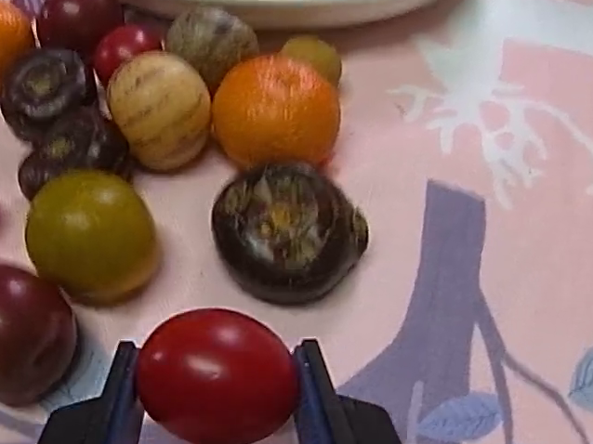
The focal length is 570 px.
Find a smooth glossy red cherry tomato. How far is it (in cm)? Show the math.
Location: (215, 377)
Edge pixels: (136, 378), (296, 378)
Span in pixels = 296 - 136 = 160 px
Real span ≈ 3.1 cm
Distance = focal length * real span / span in pixels = 570 * 3.1 / 160 = 11.0 cm
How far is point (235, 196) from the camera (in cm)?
17.8
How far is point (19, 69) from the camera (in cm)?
22.5
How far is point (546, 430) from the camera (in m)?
0.143
